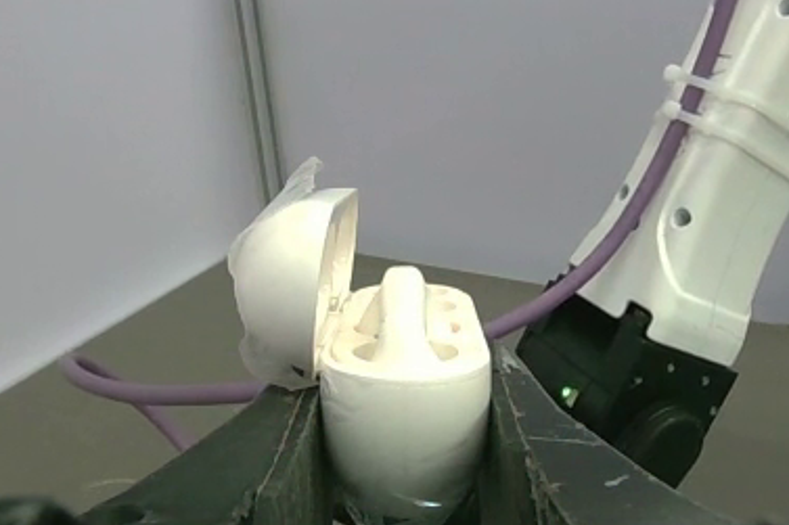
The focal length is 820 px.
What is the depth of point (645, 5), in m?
0.782
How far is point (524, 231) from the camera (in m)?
0.941
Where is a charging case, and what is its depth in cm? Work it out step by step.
Pixel: (394, 350)
Edge pixels: (264, 213), (472, 475)
Apparent size = √((472 − 264)² + (475 − 213)²) = 335 px
Physical size ≈ 4.6 cm
Distance = focal length × physical size ÷ apparent size = 820 × 4.6 ÷ 335 = 11.3 cm
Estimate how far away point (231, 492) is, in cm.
8.2
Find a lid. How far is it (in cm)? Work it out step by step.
Pixel: (291, 264)
Edge pixels: (281, 385), (297, 197)
Apparent size = √((297 − 281)² + (385 − 197)²) = 189 px
Physical size ≈ 2.6 cm
Distance = focal length × physical size ÷ apparent size = 820 × 2.6 ÷ 189 = 11.3 cm
